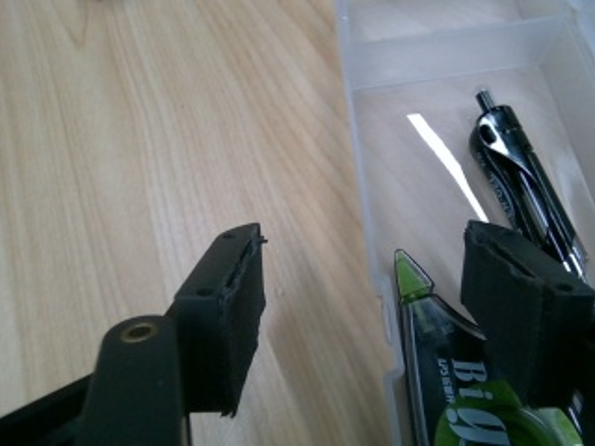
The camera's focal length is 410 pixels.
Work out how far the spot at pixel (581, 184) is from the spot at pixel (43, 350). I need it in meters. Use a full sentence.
In the real scene, the spot at pixel (581, 184) and the spot at pixel (43, 350) are separated by 0.167 meters, point to point.
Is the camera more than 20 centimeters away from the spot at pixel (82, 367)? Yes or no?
no
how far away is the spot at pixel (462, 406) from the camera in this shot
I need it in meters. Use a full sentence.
Along the camera's viewing axis, the spot at pixel (462, 406) is 0.091 meters out.
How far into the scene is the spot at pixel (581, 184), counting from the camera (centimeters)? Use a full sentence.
Looking through the camera, the spot at pixel (581, 184) is about 11.5 centimeters away.
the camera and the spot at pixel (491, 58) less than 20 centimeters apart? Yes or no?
yes
